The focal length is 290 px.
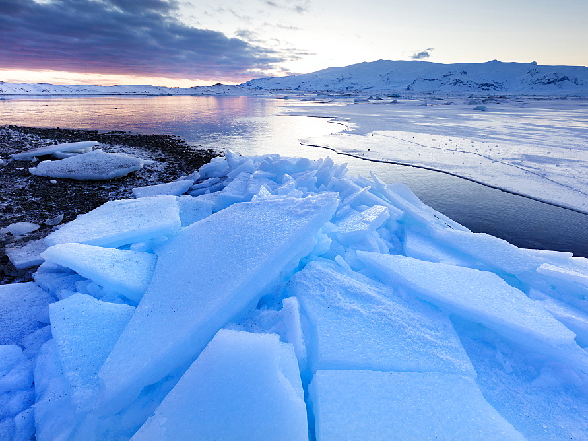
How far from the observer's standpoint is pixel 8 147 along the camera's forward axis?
7213mm

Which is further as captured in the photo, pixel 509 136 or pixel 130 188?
pixel 509 136

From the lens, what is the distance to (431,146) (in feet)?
23.2

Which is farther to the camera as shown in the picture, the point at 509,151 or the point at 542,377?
the point at 509,151

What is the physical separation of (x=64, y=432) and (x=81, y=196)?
4055 mm

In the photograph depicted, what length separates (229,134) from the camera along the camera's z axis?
9795 mm

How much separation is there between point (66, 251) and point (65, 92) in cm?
7221

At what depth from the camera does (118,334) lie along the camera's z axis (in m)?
1.43

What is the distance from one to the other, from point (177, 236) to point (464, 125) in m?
11.9

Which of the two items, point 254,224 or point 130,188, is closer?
point 254,224

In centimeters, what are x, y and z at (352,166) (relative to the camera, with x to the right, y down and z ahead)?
(115, -106, 566)

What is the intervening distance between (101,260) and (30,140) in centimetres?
944

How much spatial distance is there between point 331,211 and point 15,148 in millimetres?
8944

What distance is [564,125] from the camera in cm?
1066

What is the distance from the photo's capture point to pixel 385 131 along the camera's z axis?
9428mm

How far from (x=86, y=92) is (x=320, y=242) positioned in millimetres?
78149

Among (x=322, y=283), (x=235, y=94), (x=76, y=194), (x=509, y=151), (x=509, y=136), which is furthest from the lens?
(x=235, y=94)

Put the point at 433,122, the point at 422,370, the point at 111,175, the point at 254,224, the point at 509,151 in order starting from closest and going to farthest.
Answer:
1. the point at 422,370
2. the point at 254,224
3. the point at 111,175
4. the point at 509,151
5. the point at 433,122

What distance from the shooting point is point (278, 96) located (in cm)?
4859

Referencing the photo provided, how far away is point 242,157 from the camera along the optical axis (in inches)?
182

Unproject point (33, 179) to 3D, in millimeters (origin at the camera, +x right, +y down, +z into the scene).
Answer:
(-4442, -702, 4831)

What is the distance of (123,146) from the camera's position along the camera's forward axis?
7812 mm

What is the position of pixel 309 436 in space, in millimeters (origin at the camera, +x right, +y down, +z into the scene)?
(58, 827, 1106)
